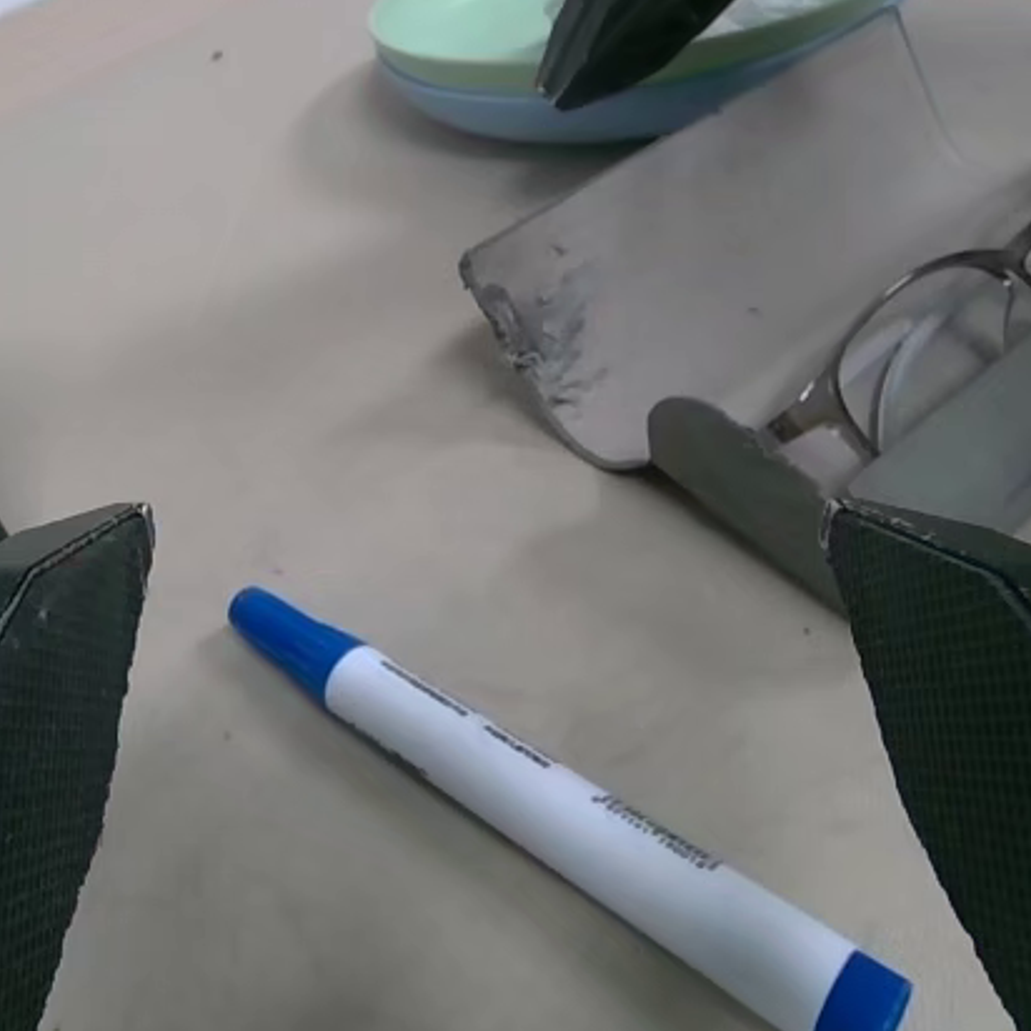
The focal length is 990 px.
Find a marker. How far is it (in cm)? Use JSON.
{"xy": [799, 974], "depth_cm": 10.8}
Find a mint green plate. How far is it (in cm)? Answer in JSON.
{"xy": [466, 23], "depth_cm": 39.1}
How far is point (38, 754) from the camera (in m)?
0.07
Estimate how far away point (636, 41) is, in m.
0.24
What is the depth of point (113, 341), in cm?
27.2
